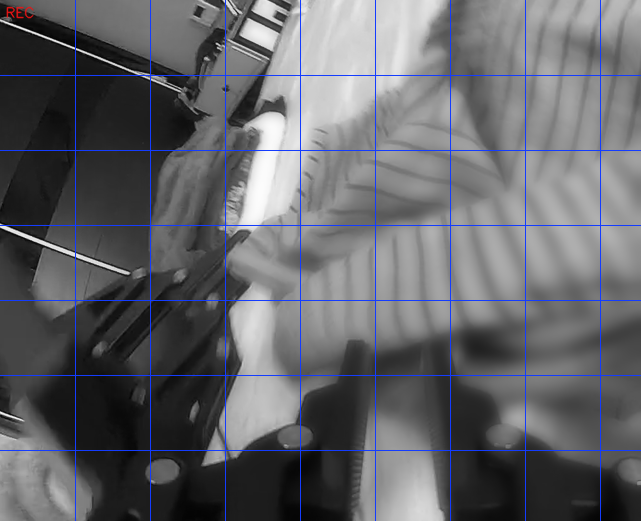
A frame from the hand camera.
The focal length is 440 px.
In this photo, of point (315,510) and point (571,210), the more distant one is point (571,210).
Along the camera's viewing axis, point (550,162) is 6.2 inches out.
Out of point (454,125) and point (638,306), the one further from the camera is point (454,125).
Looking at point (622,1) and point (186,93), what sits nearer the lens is point (622,1).
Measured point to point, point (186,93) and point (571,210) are 68.5 inches apart.
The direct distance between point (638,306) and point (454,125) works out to 4.9 inches.
